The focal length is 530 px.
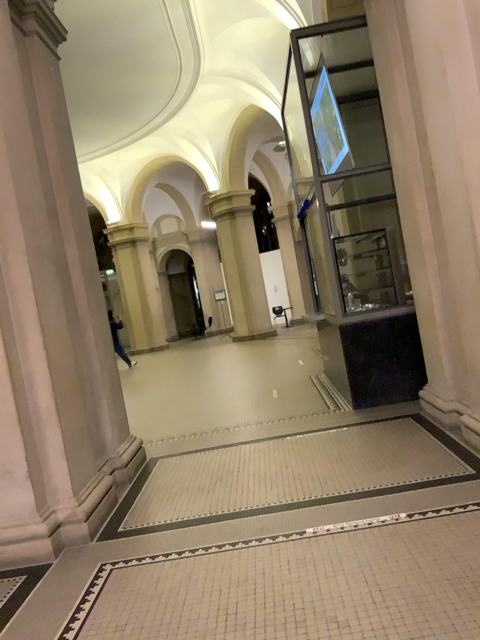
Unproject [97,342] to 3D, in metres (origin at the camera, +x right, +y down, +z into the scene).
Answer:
(-1.26, 0.26, 4.75)

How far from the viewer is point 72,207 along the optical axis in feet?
15.8

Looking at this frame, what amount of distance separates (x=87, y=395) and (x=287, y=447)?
1.80m

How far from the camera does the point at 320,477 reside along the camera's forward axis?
3.90 m

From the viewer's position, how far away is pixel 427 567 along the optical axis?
8.23 ft

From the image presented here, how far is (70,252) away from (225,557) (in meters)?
2.79

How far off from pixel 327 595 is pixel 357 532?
2.08ft

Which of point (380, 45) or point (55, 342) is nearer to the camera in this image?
point (55, 342)

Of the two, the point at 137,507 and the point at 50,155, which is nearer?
the point at 137,507

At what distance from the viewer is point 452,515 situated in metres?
2.98

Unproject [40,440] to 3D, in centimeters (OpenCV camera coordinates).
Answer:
(-132, 84, 354)

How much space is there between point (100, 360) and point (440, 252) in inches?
120

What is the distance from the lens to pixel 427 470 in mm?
3662

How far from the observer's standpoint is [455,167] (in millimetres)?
3514

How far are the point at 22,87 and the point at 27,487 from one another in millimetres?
2841

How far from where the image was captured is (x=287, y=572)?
106 inches

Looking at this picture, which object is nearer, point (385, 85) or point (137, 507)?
point (137, 507)

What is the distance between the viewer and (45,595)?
2.90 meters

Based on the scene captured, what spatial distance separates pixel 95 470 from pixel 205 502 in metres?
0.95

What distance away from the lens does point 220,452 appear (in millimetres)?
4938

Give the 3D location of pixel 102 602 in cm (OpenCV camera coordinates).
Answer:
(-69, 147, 271)
